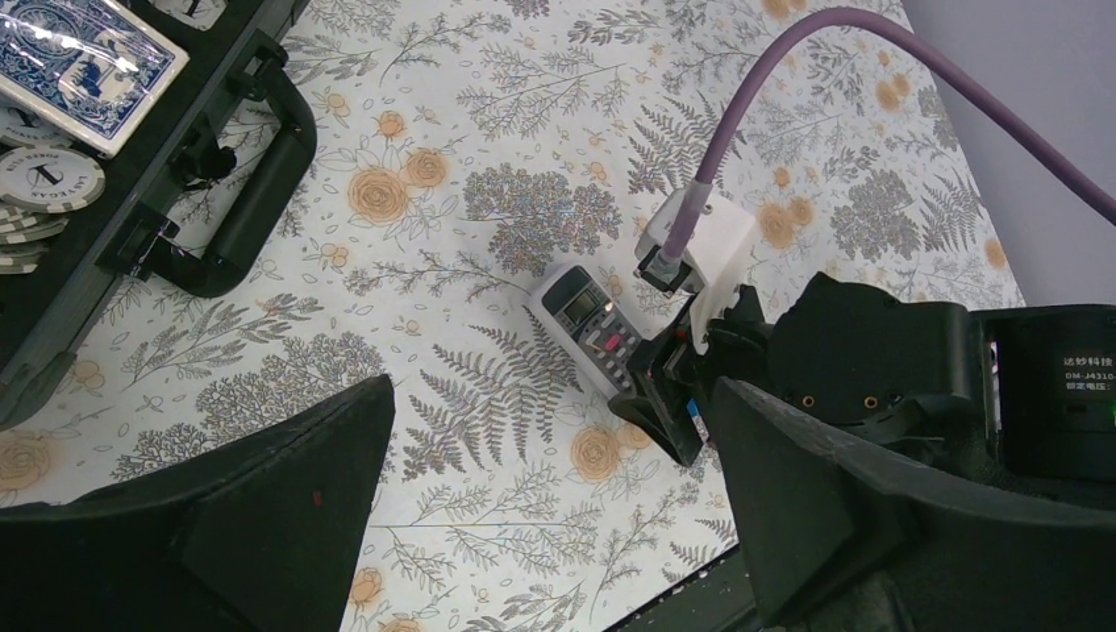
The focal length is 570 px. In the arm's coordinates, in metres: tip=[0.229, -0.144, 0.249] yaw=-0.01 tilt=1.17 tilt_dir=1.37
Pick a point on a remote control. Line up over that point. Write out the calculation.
Remote control: pixel (579, 315)
Going straight down, the gripper lands at: (400, 438)
Error right in the picture: about 0.118 m
Error up in the picture: about 0.090 m
Picture right, in the arm's axes = (cos(yaw), sin(yaw)) = (cos(-0.01), sin(-0.01)) = (1.000, -0.010)
Picture up, in the arm's axes = (-sin(yaw), cos(yaw)) = (0.010, 1.000)
Move = error right * picture right + error up * picture up = 0.118 * (1.000, -0.010) + 0.090 * (0.010, 1.000) = (0.119, 0.089) m
Target = tip + move = (0.229, -0.144) + (0.119, 0.089) = (0.348, -0.055) m
Distance to move = sqrt(0.119^2 + 0.089^2) = 0.149 m
Lined up before the move (within 0.02 m)? 0.149 >= 0.02, so no
